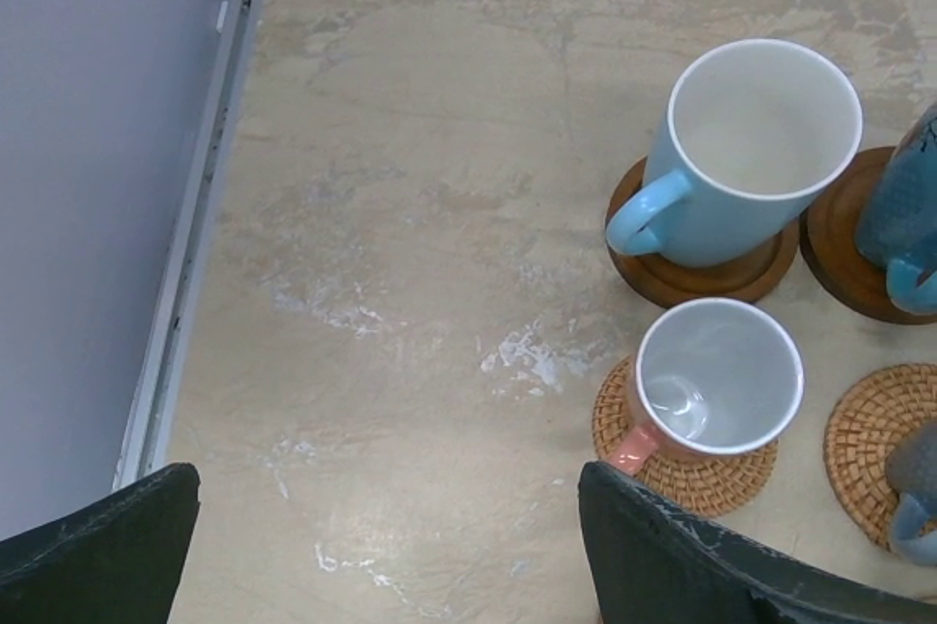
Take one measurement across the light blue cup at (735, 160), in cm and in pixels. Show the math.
True size ≈ 7.1 cm
Edge pixels: (661, 125), (813, 198)
Apparent size = √((813 − 661)² + (198 − 125)²) = 169 px
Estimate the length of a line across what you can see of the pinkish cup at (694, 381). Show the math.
True size ≈ 7.2 cm
Edge pixels: (629, 394), (801, 361)
Apparent size = √((801 − 629)² + (394 − 361)²) = 175 px
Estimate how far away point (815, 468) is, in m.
0.345
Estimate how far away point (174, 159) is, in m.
0.464
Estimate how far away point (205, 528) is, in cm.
37.2
